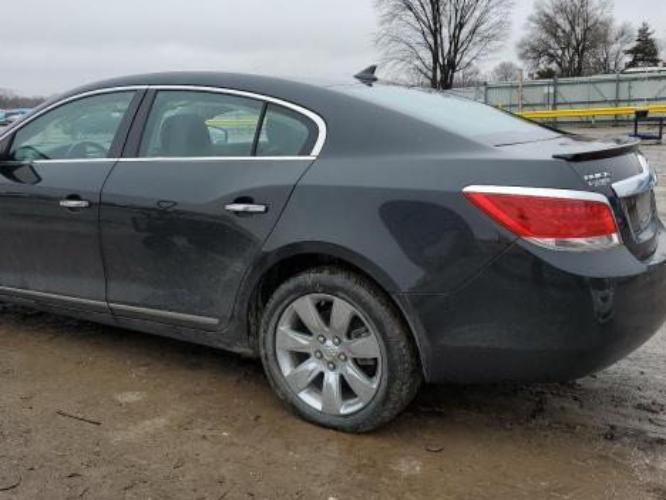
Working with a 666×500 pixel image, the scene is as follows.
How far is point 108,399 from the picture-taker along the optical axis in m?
3.73

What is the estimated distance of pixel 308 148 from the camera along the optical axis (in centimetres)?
339

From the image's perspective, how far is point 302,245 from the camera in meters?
3.26

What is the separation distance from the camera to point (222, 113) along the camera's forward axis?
370 centimetres

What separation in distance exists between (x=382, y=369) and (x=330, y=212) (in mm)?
692

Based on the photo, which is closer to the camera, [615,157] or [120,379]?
[615,157]

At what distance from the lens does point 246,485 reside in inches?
115

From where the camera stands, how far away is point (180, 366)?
13.7 ft

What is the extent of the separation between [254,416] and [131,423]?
1.85ft

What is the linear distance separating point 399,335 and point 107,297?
1703 millimetres

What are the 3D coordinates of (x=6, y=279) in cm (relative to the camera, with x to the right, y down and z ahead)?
(-197, 18, 445)

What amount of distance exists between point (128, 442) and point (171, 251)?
933 millimetres

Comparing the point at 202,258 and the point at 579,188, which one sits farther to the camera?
the point at 202,258

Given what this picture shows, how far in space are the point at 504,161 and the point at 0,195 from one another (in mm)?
2959

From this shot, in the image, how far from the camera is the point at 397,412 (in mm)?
3252

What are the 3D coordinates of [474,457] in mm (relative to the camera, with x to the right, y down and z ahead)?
(579, 854, 3180)

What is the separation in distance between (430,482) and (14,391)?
7.16 ft

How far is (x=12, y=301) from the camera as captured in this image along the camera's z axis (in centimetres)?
451

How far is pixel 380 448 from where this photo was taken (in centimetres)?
324

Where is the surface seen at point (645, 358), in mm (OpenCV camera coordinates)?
(1712, 593, 4298)

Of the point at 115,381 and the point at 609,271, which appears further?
the point at 115,381
